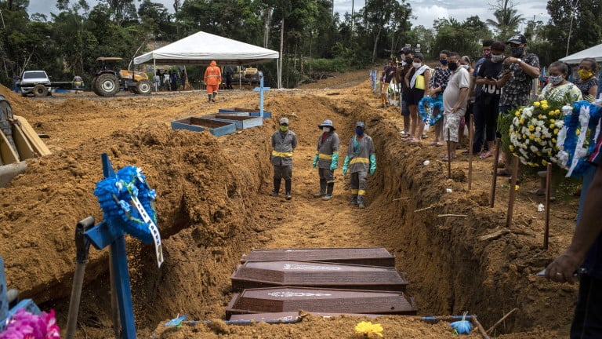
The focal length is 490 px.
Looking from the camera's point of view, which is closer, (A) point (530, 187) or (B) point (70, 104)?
(A) point (530, 187)

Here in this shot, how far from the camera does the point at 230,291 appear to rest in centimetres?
676

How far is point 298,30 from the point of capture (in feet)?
134

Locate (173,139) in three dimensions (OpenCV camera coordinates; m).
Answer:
(-1.53, -0.36, 5.89)

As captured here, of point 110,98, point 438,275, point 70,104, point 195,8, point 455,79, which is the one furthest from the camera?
point 195,8

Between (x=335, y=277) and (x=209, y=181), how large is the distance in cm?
195

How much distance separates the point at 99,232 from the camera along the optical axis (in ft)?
9.30

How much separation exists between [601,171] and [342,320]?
2.59 m

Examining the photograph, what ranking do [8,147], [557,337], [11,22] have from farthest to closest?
[11,22]
[8,147]
[557,337]

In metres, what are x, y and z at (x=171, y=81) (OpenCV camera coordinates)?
(-10.32, -7.02, 39.16)

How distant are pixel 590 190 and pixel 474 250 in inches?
114

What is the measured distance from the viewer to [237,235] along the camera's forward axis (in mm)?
8414

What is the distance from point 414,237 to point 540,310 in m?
3.98

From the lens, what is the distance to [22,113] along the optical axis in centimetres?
1823

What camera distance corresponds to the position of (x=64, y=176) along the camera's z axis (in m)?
4.85

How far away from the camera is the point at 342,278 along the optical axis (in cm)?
609

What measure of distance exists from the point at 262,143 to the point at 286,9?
92.5 feet

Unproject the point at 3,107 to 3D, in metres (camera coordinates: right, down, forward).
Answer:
(-4.92, -1.03, 8.13)

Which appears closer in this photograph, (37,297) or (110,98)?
(37,297)

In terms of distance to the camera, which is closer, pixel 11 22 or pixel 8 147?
pixel 8 147

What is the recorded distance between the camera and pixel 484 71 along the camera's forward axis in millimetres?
8383

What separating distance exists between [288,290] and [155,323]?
152 centimetres

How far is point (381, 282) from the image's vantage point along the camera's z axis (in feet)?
19.9
